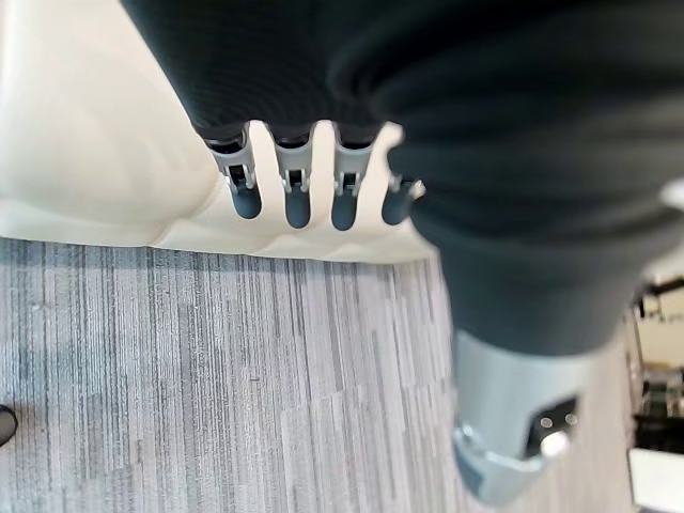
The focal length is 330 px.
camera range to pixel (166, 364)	59.0 cm
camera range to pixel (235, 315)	69.2 cm
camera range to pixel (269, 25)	5.5 cm
